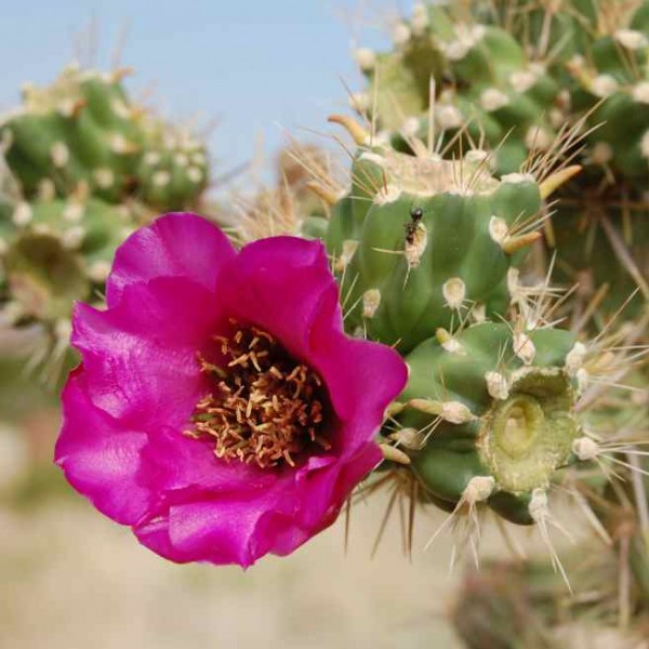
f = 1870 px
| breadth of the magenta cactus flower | 6.1 centimeters |
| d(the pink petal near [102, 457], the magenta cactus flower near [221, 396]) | 2.6 centimeters |
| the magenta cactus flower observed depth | 33.9 centimeters |
